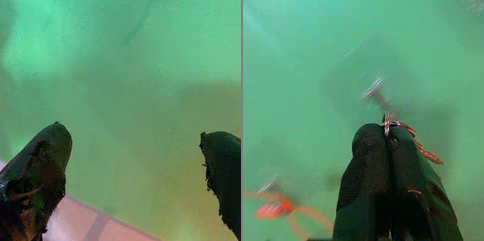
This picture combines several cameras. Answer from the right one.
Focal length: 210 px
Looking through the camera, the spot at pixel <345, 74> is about 11.4 cm away.
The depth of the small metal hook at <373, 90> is 11.5 cm.
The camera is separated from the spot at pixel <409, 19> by 10.6 cm.
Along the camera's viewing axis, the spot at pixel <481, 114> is 12.0 cm out.
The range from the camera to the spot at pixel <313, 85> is 11.6 cm.
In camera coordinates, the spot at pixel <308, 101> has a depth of 11.9 cm.
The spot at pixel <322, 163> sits 12.8 cm from the camera.
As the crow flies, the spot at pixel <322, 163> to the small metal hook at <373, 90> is 5.5 cm.
